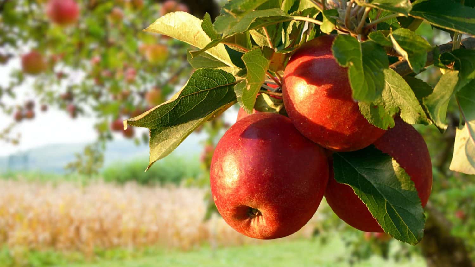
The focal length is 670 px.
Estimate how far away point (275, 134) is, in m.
0.419
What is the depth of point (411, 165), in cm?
42.5
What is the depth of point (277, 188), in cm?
41.0
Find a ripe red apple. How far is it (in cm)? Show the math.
Pixel: (267, 176)
Endpoints: (259, 113), (275, 238)
Size in pixels = sqrt((275 - 259)^2 + (238 - 113)^2) = 126 px
Actual size ≈ 7.8 cm
Depth = focal length * actual size / size in pixels = 670 * 7.8 / 126 = 41.5 cm
